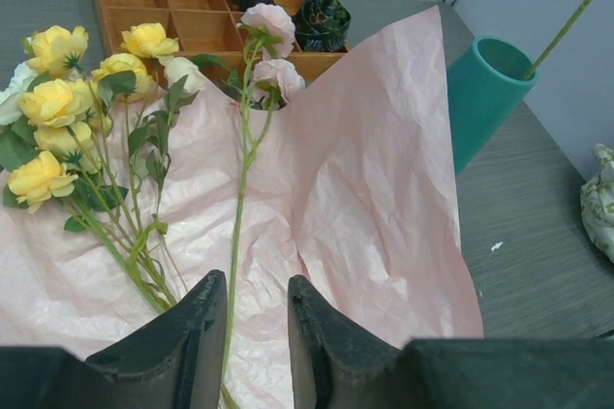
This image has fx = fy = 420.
sideways alignment to the pink paper @ (351, 212) = 93 millimeters right
the yellow rose @ (40, 181) offset from the jaw tips along pointing direction = 196 millimeters
remaining stroke from fingertips to the pink paper @ (351, 212) = 206 millimeters
required lateral move for the yellow rose @ (40, 181) = Left
